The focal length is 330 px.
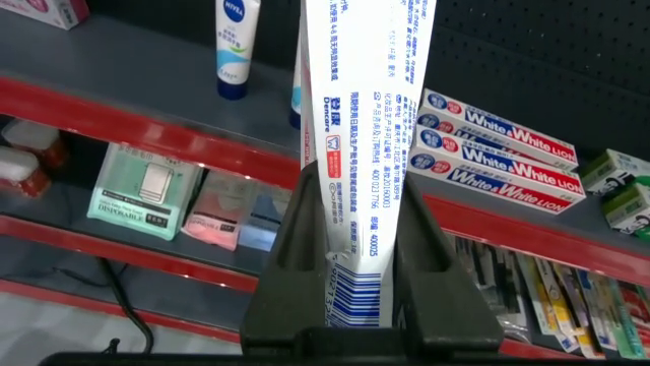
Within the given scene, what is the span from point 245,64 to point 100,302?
91.0 cm

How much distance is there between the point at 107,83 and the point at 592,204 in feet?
2.00

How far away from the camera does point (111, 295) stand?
0.96 m

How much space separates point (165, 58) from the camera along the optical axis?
1.342ft

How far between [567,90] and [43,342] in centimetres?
136.7

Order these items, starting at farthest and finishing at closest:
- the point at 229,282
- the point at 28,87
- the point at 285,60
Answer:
the point at 229,282 → the point at 285,60 → the point at 28,87

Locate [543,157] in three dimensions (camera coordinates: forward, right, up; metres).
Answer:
(0.405, 0.279, 0.035)

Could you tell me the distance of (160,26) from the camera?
0.45 meters

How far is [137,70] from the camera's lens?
38.5cm

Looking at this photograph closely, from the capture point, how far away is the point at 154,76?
386 millimetres

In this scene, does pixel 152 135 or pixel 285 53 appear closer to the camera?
pixel 152 135

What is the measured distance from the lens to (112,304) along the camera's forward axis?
948 mm

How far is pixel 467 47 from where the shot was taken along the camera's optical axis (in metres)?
0.52

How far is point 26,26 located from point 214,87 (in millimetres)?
223

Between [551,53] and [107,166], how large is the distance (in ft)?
2.69

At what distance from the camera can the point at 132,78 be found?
1.232 ft

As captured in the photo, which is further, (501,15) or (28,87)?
(501,15)

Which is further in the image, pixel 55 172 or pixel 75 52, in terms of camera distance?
pixel 55 172

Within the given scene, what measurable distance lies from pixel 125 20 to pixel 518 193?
535 mm

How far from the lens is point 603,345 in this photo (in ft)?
2.55

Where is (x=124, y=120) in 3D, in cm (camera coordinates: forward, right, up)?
(35.2, -20.2, 6.8)

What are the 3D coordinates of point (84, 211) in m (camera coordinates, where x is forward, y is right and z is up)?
(0.694, -0.479, -0.054)

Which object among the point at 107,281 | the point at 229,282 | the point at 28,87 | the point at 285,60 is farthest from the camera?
the point at 107,281
